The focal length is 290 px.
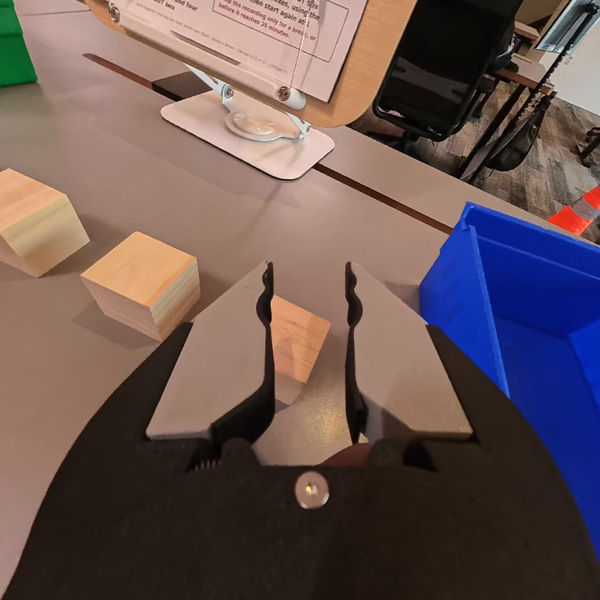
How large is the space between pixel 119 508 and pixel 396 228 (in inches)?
14.96

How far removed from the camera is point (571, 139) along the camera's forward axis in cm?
349.2

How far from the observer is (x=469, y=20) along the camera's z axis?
3.917 ft

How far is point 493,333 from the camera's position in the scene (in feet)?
0.534

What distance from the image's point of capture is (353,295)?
10.8cm

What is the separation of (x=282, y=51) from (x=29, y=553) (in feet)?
1.146

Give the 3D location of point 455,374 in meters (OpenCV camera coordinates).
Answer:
(0.041, 0.020, 0.075)

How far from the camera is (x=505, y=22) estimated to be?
1130 mm

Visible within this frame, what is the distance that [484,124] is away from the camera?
10.152 ft

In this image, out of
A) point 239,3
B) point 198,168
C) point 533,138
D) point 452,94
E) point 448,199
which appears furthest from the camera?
point 533,138

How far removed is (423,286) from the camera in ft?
0.992

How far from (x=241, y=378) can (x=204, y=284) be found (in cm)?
20.5

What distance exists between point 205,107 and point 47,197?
12.38 inches

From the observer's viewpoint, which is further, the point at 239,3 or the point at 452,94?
the point at 452,94

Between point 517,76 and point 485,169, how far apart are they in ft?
3.226

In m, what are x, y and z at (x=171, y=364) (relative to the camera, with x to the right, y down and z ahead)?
(-0.035, 0.017, 0.080)

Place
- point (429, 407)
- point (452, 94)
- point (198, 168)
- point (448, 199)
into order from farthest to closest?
point (452, 94) → point (448, 199) → point (198, 168) → point (429, 407)

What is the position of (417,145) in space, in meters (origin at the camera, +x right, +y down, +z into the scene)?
(0.993, -1.302, 2.354)

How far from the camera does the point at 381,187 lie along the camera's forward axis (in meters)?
0.422

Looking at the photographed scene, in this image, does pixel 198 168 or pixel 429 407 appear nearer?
pixel 429 407

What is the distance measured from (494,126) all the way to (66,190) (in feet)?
8.284

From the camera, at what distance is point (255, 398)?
0.071 meters

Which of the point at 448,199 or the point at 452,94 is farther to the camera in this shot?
the point at 452,94
